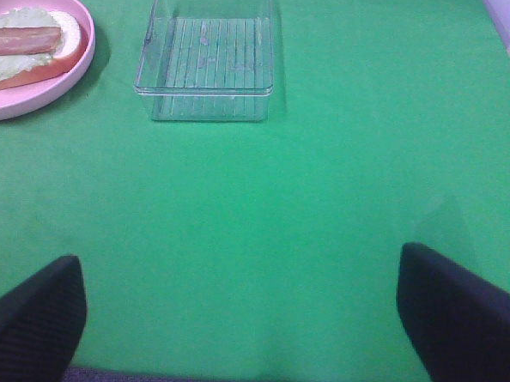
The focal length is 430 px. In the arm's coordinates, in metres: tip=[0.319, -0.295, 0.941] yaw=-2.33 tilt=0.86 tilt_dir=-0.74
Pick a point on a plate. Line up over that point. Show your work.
Plate: pixel (9, 103)
Going straight down, the gripper lands at: (233, 356)
Error right in the picture ~ -0.219 m
Error up in the picture ~ 0.229 m
Picture right, in the arm's axes = (cos(yaw), sin(yaw)) = (cos(-2.33), sin(-2.33)) = (-0.688, -0.725)
Picture up, in the arm's axes = (-sin(yaw), cos(yaw)) = (0.725, -0.688)
Move = error right * picture right + error up * picture up = -0.219 * (-0.688, -0.725) + 0.229 * (0.725, -0.688) = (0.317, 0.001) m
New position = tip + move = (0.319, -0.295) + (0.317, 0.001) = (0.636, -0.294) m
Distance to move = sqrt(0.317**2 + 0.001**2) = 0.317 m
Lined up before moving (within 0.02 m)? 0.317 >= 0.02, so no
